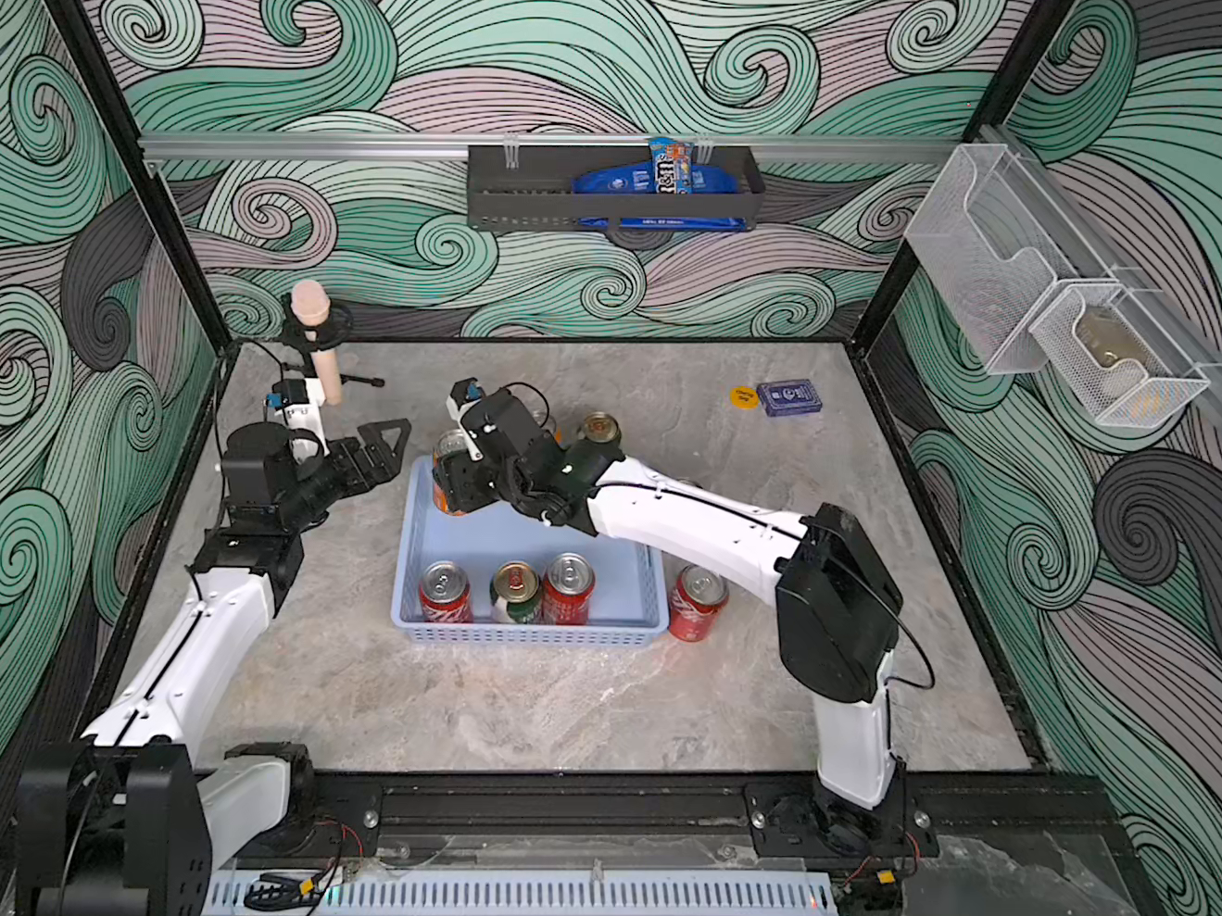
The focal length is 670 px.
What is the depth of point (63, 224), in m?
0.845
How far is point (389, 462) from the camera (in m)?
0.735
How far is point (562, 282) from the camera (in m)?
1.193
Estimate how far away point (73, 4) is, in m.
0.824
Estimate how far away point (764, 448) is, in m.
1.089
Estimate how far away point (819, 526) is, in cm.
51.0
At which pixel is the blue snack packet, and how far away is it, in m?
(671, 167), 0.919 m
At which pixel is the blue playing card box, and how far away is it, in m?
(796, 395), 1.133 m
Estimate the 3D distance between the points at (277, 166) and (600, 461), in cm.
70.9
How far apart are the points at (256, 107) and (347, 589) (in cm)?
68.4
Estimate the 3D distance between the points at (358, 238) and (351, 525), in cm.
47.3
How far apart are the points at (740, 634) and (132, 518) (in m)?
0.876
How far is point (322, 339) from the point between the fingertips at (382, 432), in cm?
18.7
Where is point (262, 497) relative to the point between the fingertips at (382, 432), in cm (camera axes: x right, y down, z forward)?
-7.2, 4.9, -20.3
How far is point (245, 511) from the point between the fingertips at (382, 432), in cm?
22.3
